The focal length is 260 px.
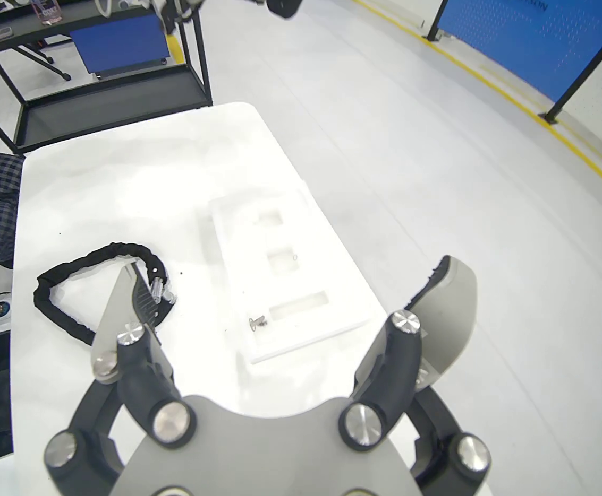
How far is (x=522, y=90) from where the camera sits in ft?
6.932

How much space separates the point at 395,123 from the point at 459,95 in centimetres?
76.1

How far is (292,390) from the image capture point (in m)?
0.376

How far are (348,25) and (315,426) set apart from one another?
3.268 m

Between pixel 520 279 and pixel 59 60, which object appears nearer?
pixel 520 279

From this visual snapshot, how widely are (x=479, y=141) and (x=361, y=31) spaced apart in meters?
1.632

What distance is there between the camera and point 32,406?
1.000 feet

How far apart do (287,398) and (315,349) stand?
0.268ft

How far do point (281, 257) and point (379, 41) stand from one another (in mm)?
2784

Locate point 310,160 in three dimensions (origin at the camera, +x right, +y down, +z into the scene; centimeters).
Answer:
(4.2, -49.9, 145.5)

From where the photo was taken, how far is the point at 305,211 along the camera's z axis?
1.611 feet

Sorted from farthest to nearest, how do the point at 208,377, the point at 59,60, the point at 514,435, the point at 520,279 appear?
the point at 59,60, the point at 520,279, the point at 514,435, the point at 208,377

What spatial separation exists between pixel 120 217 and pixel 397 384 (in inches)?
22.41

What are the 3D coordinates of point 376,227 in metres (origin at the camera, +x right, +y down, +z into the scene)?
(0.365, -0.102, 1.292)

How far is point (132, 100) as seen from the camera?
99.0cm

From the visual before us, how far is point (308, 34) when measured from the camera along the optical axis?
221.8 cm

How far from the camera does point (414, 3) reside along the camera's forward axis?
2410mm

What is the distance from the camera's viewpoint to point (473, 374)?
1.000m

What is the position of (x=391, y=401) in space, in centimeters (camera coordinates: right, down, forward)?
(2.3, 4.0, 6.6)

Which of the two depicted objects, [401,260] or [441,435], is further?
[401,260]

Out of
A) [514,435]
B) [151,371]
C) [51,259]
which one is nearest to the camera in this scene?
[151,371]

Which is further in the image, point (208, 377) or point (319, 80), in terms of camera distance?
point (319, 80)

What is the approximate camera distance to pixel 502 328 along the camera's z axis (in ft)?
3.643
